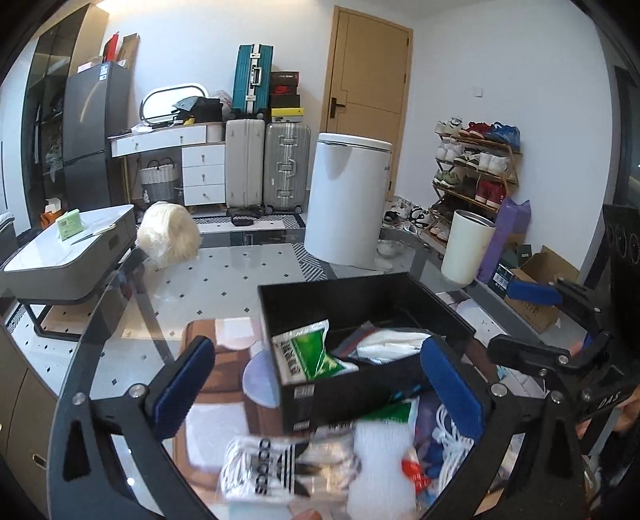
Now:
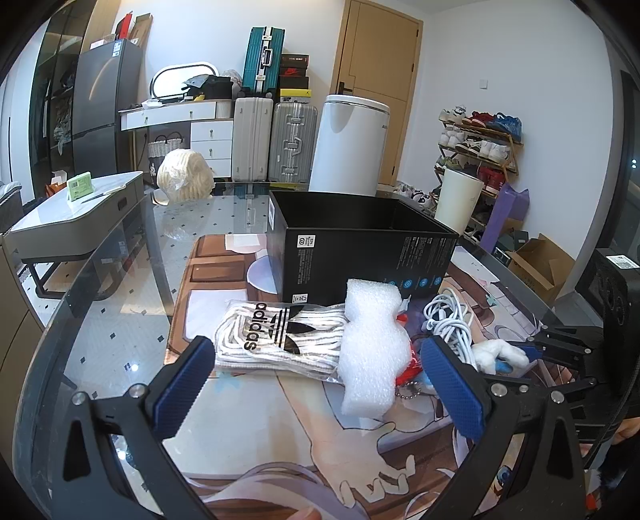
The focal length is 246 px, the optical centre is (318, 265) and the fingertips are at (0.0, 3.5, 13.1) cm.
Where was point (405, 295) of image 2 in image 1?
[414, 397]
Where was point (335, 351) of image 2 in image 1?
[344, 491]
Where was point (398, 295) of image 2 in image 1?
[405, 431]
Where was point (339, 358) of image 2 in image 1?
[347, 498]
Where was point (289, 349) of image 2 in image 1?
[299, 492]
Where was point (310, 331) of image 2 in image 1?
[317, 471]
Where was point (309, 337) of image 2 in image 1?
[316, 478]
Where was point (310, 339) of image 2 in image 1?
[318, 480]
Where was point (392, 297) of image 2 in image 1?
[400, 440]
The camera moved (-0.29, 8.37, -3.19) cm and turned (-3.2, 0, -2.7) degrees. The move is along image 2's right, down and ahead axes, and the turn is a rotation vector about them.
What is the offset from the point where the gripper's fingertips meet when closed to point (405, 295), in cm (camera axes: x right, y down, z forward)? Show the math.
Match in image 1: (414, 397)
Lens distortion: too large to triangulate
Depth ≈ 23.0 cm
Right of the camera ≈ 8.5 cm
Down from the camera ≈ 2.9 cm
From the fingertips = (right, down, depth) - fingertips = (8.5, 2.9, 23.0) - (0.0, 3.5, 13.1) = (8.5, -0.6, 9.9) cm
Between the fingers? no
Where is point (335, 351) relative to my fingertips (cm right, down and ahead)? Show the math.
Match in image 1: (344, 491)
Lens distortion: too large to triangulate
Depth ≈ 14.3 cm
Right of the camera ≈ 1.0 cm
Down from the camera ≈ 5.2 cm
From the fingertips = (right, down, depth) - fingertips = (1.0, 5.2, 14.3) - (0.0, 3.5, 13.1) = (1.0, 1.7, 1.2) cm
Between the fingers? no
